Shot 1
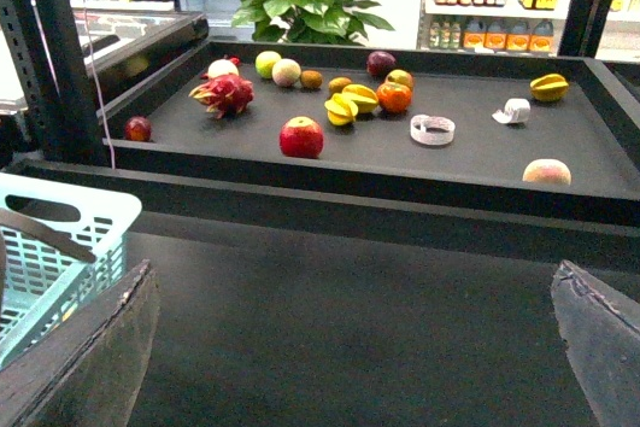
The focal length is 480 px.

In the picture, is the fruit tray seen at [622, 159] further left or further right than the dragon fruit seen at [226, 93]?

right

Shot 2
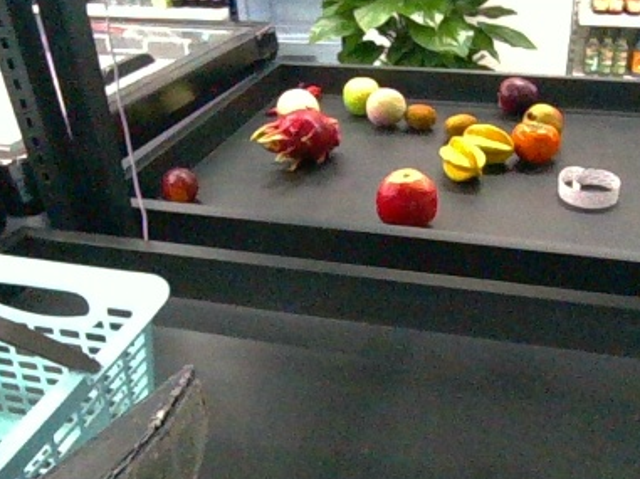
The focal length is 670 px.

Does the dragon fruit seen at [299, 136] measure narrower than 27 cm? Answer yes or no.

yes

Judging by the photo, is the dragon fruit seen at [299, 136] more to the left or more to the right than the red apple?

left

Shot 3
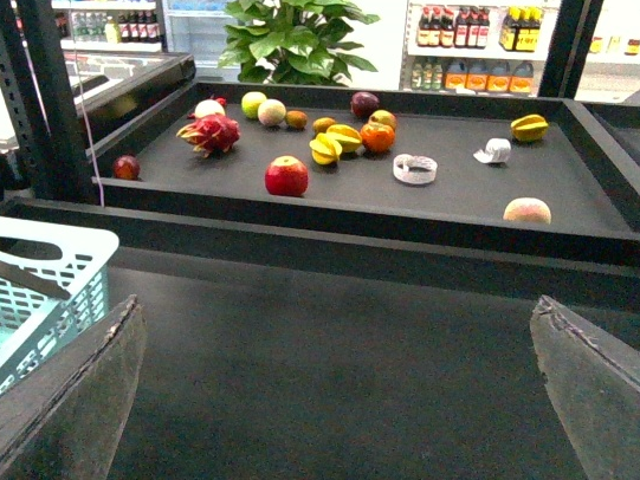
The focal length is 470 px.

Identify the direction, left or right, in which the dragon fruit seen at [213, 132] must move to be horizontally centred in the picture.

right

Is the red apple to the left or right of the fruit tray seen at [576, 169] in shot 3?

left

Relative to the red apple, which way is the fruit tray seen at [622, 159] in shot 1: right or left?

right

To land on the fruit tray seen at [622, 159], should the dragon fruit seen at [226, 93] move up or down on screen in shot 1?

down

